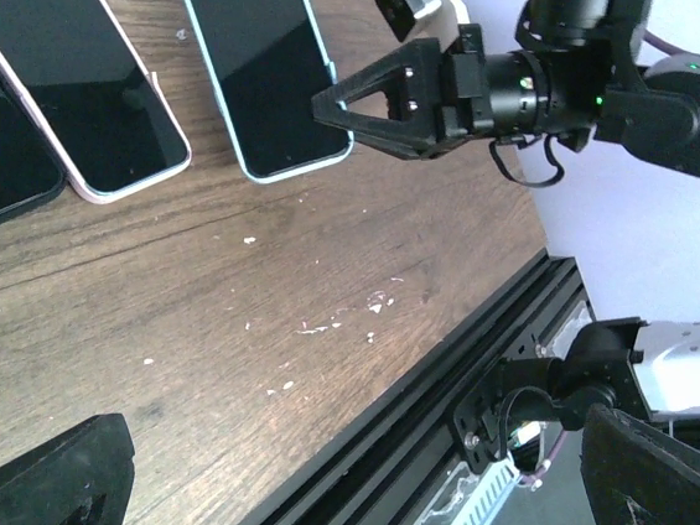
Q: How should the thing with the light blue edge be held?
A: Gently by its sides, avoiding screen pressure
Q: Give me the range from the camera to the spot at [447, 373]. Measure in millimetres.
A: 469 mm
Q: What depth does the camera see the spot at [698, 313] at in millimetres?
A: 663 mm
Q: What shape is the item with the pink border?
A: Rectangular with rounded corners
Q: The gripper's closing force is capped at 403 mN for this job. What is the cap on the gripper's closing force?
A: 403 mN
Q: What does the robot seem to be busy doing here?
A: Handling or arranging phones
